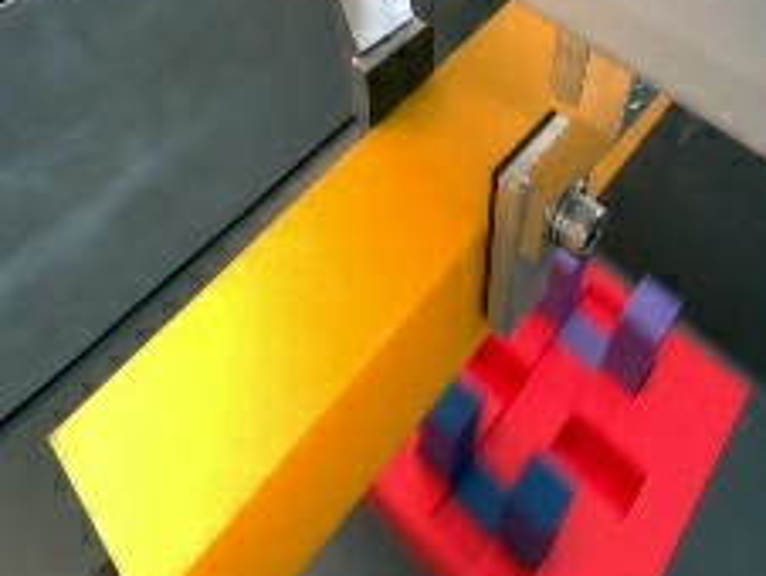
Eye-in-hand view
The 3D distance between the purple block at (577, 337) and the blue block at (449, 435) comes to 0.160 m.
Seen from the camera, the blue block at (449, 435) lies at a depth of 0.327 m.
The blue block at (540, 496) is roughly 0.031 m across.
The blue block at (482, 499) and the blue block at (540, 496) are 0.073 m apart.
